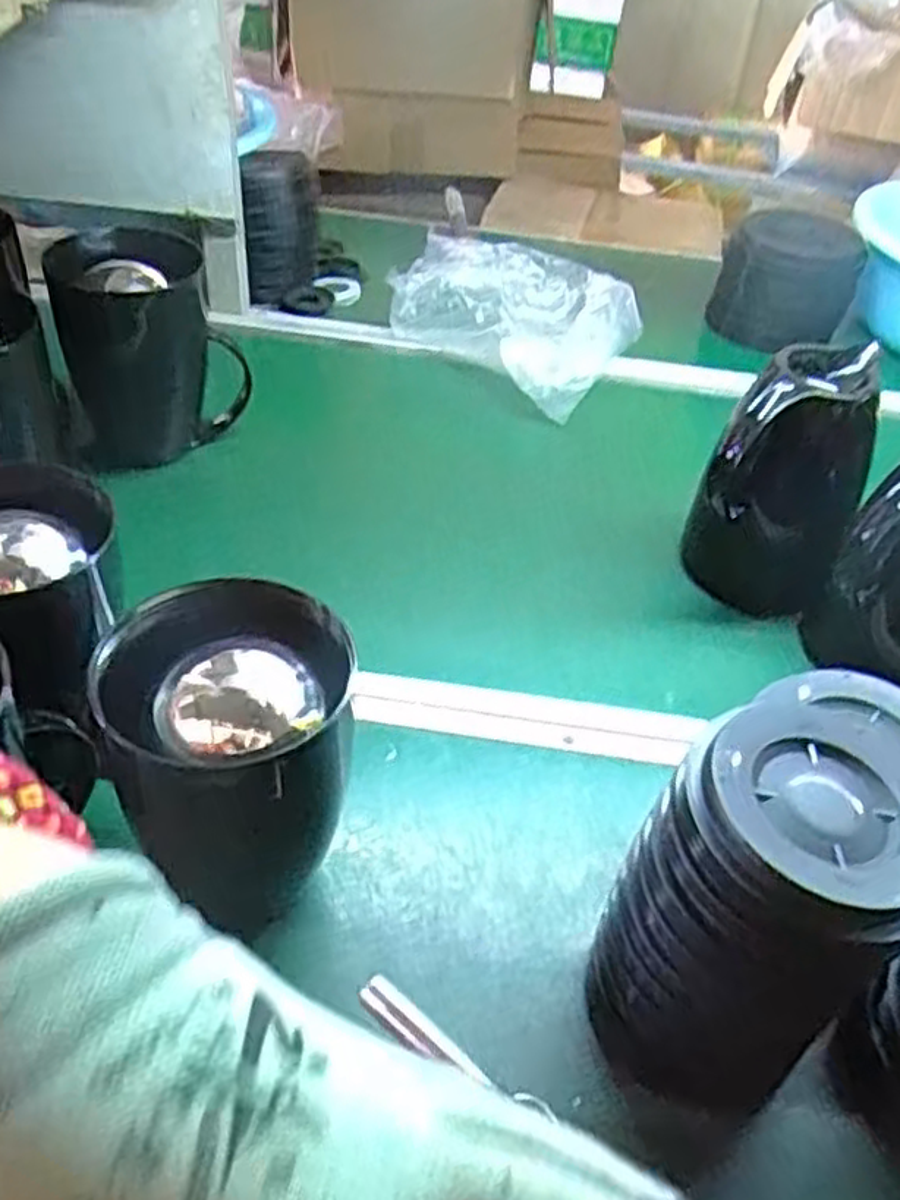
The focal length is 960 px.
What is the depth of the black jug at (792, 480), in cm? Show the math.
Endpoints: (872, 341), (753, 617)
True size ≈ 24.4 cm
Apparent size = √((872 − 753)² + (617 − 341)²) = 301 px
Distance from the camera = focal length × true size / apparent size = 960 × 24.4 / 301 = 77.8 cm
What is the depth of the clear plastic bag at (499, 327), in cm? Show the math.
Endpoints: (427, 234), (633, 345)
True size ≈ 26.1 cm
Apparent size = √((633 − 427)² + (345 − 234)²) = 234 px
Distance from the camera = focal length × true size / apparent size = 960 × 26.1 / 234 = 107.1 cm
